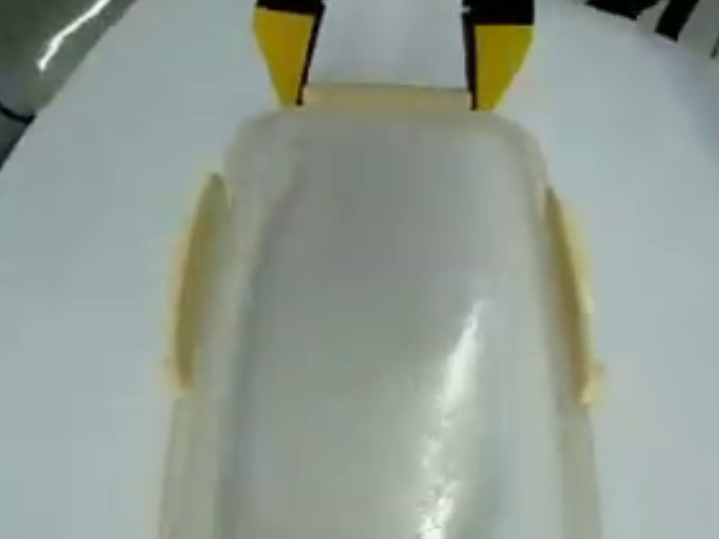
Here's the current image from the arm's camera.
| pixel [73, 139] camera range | 30.5 centimetres |
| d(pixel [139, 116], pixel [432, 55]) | 20.2 centimetres |
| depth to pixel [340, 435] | 17.2 centimetres |
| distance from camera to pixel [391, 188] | 21.7 centimetres |
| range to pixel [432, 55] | 37.3 centimetres |
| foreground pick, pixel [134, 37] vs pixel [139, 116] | pixel [139, 116] |
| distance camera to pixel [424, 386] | 18.0 centimetres |
